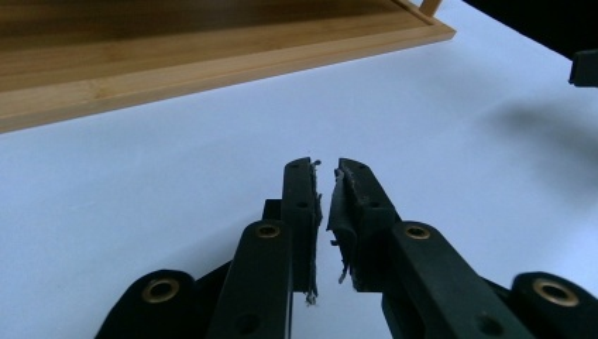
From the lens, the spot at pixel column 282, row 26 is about 28.8 centimeters away.
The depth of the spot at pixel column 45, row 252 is 12.6 centimeters.
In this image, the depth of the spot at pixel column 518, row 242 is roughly 19.0 centimeters.
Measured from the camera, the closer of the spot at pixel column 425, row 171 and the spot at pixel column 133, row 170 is the spot at pixel column 133, row 170.
